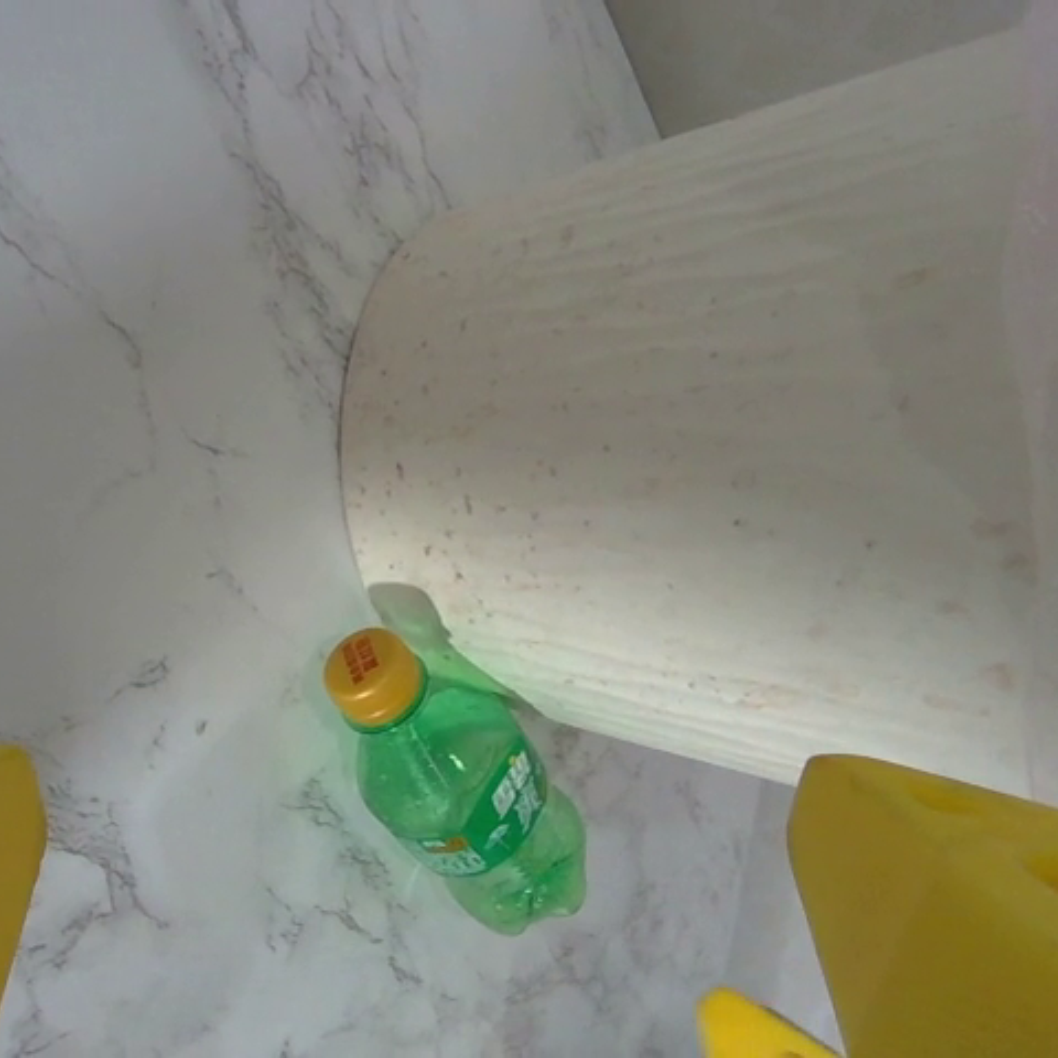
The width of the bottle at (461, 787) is 0.06 metres.
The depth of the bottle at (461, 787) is 0.29 metres.
